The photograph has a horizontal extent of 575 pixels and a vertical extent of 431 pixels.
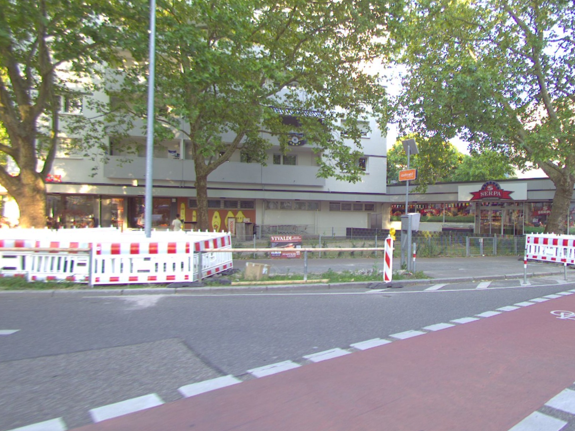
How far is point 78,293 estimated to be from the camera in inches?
336

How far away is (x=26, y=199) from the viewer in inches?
632

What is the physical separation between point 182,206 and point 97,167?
5.81 meters

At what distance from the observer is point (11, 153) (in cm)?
1618

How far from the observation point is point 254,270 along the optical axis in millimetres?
9949

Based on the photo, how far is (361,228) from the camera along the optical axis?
2703cm

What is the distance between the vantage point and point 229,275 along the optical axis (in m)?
10.8

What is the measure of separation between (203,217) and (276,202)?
7.84 metres

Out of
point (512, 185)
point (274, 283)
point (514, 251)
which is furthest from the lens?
point (512, 185)

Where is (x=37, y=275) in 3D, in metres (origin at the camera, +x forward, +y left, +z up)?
(9.19, 5.45, -1.26)

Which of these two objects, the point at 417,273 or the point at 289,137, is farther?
the point at 289,137

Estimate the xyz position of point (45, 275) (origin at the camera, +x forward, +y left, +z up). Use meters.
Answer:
(9.18, 5.29, -1.28)

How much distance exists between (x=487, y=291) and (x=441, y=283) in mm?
1346

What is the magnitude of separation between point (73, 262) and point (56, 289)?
4998 millimetres

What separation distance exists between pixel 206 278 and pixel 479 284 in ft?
22.2

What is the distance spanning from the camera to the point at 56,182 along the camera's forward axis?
1053 inches

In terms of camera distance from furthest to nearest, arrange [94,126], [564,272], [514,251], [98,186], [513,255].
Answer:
1. [94,126]
2. [98,186]
3. [514,251]
4. [513,255]
5. [564,272]

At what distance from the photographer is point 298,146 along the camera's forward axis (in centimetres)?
3009

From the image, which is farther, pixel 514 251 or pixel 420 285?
pixel 514 251

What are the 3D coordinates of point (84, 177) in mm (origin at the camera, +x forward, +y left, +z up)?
(27095, 13162, 2363)

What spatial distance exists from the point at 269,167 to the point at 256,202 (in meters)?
2.64

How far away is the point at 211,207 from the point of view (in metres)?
29.0

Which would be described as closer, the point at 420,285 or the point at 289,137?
the point at 420,285
